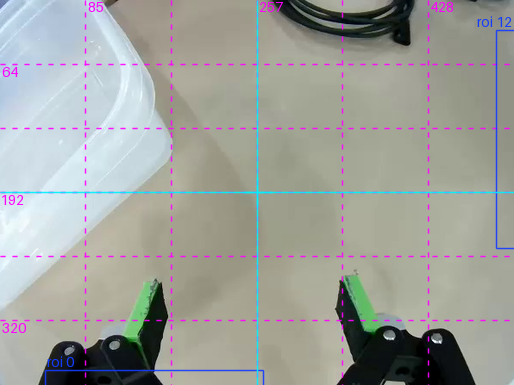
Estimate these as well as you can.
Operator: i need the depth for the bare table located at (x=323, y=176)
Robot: 0.245 m
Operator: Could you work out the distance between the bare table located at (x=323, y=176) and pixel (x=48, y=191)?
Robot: 0.195 m
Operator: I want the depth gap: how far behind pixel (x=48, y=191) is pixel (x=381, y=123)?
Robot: 0.101 m
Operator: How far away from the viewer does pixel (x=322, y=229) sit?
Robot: 0.239 m
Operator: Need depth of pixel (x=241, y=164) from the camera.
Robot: 0.252 m
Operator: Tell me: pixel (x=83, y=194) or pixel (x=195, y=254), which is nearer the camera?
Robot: Pixel (x=83, y=194)
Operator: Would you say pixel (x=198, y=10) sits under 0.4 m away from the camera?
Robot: Yes
